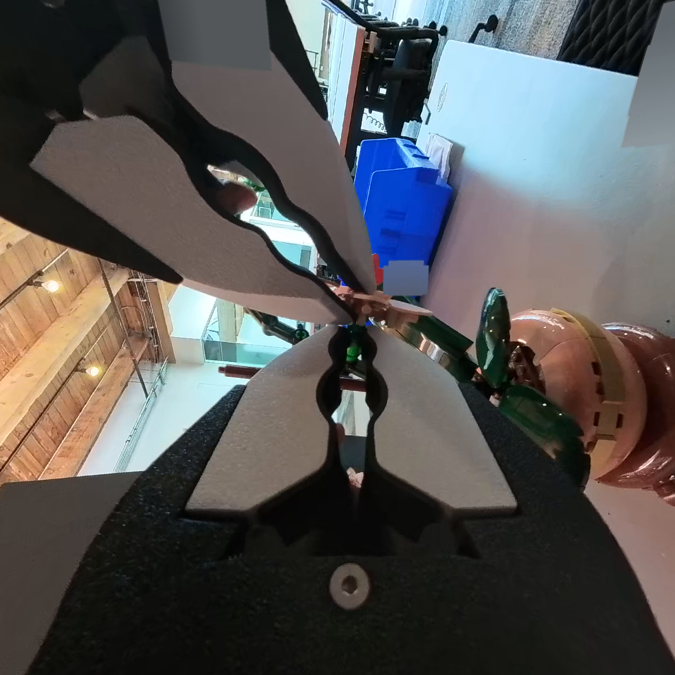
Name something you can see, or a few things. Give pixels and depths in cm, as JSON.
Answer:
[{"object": "dark green leaves", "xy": [491, 351], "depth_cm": 12.3}, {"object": "white table", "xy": [559, 208], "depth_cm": 24.1}, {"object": "thin green stem", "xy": [353, 347], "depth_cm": 12.7}, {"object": "blue bin", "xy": [402, 204], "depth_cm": 41.5}]

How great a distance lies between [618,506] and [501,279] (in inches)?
7.62

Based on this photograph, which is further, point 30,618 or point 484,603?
point 30,618

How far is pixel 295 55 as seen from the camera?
96 millimetres

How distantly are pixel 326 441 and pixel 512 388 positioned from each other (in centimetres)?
8.0

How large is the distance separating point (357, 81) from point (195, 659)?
5.991 feet

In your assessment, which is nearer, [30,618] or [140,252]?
[140,252]

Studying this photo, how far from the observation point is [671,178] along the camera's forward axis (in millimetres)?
166

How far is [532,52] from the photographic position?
1.49 m

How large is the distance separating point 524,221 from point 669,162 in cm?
11.2

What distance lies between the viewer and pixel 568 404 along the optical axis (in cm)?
12.2

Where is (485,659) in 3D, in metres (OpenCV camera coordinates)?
(0.019, 0.041, 0.040)

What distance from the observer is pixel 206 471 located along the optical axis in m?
0.07

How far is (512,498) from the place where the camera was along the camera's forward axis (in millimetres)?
62

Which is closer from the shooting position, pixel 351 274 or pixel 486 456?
pixel 486 456

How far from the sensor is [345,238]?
0.11m

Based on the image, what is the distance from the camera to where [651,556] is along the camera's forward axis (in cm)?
14.8

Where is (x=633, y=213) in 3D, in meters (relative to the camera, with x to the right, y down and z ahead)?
(0.163, -0.067, 0.183)
